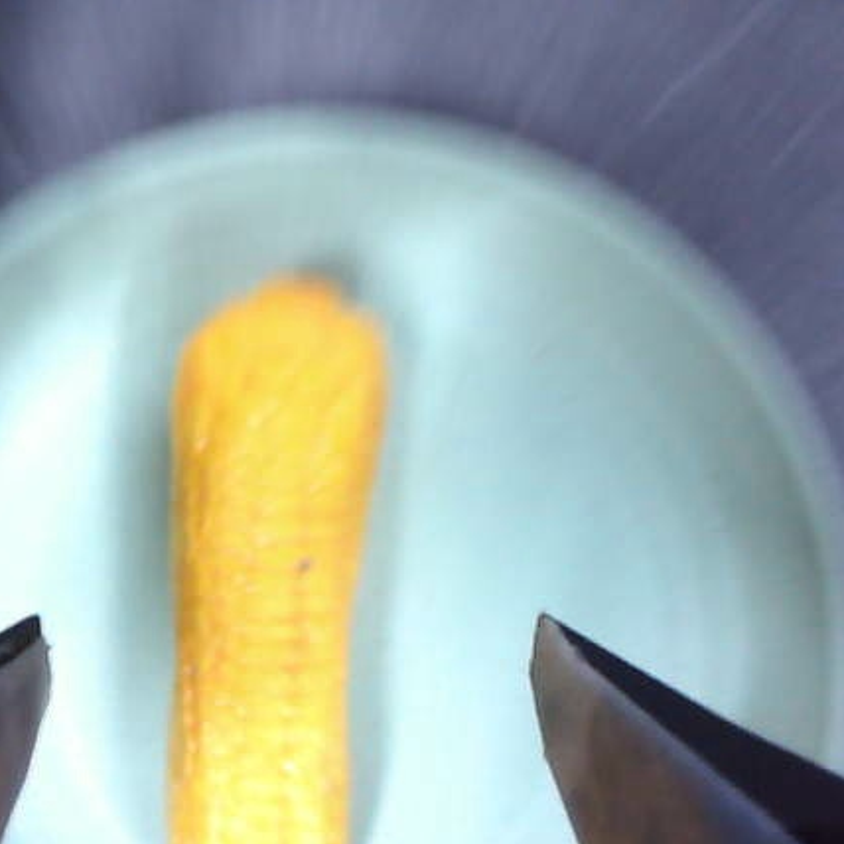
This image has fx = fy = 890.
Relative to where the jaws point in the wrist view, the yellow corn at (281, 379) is 1.3 in up.
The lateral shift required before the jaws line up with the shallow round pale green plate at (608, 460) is 2.6 in right.
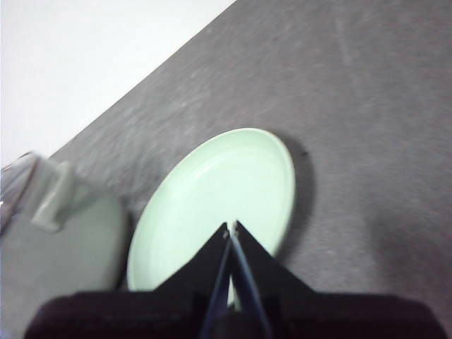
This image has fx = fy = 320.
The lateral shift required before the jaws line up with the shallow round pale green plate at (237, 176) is 0.3 in right.
